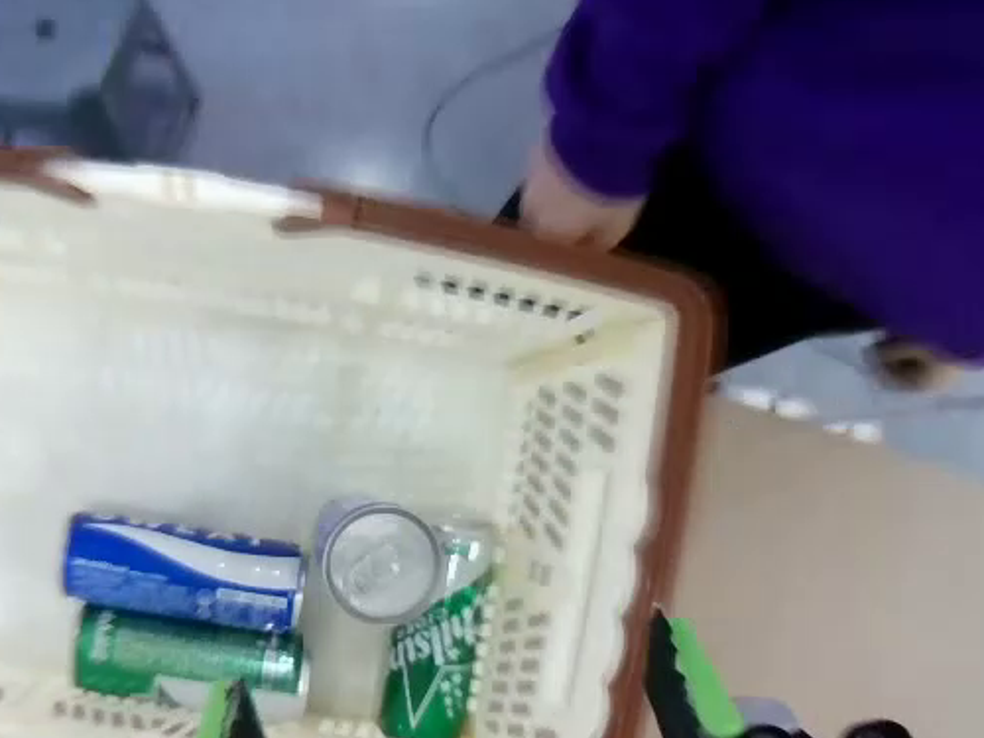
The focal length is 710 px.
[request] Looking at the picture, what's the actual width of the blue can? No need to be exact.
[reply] ~5 cm.
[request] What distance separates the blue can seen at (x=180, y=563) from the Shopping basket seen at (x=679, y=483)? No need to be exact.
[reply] ~25 cm.
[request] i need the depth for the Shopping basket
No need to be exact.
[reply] ~24 cm.
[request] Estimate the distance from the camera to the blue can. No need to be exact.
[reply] ~36 cm.
